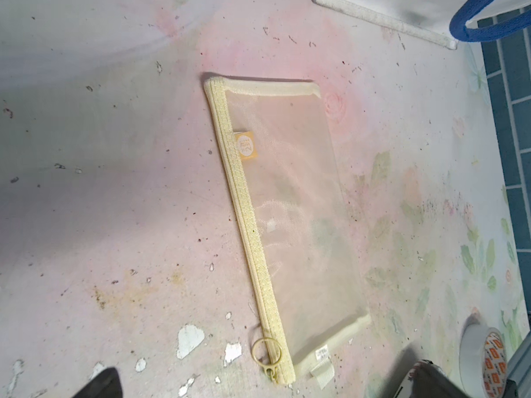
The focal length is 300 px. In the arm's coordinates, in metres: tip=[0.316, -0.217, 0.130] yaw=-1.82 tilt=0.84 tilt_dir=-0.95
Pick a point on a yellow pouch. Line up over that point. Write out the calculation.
Yellow pouch: at (272, 129)
Going straight down, the gripper lands at: (160, 308)
Gap right in the image: about 0.084 m
Gap up in the image: about 0.128 m
Image right, in the arm's axes = (cos(yaw), sin(yaw)) = (cos(-1.82), sin(-1.82)) = (-0.247, -0.969)
Image up, in the arm's axes = (-sin(yaw), cos(yaw)) = (0.969, -0.247)
Move = gap right * image right + gap up * image up = 0.084 * (-0.247, -0.969) + 0.128 * (0.969, -0.247) = (0.103, -0.113) m
Goal = tip + move = (0.316, -0.217) + (0.103, -0.113) = (0.419, -0.330) m
Distance to move = sqrt(0.103^2 + (-0.113)^2) = 0.153 m
Lined up before the move (within 0.02 m)? 0.153 >= 0.02, so no
